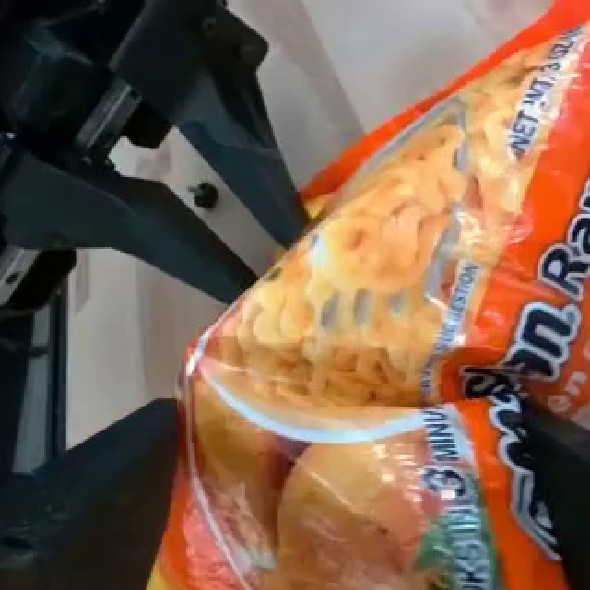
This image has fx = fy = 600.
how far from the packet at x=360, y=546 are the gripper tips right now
I estimate 0.02 m.
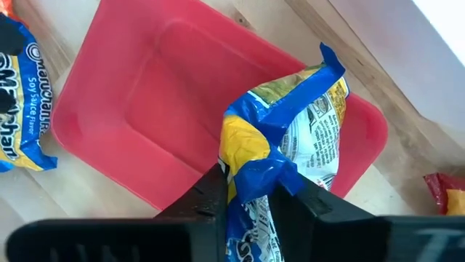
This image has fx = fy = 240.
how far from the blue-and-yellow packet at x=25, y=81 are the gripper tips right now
I estimate 0.21 m.
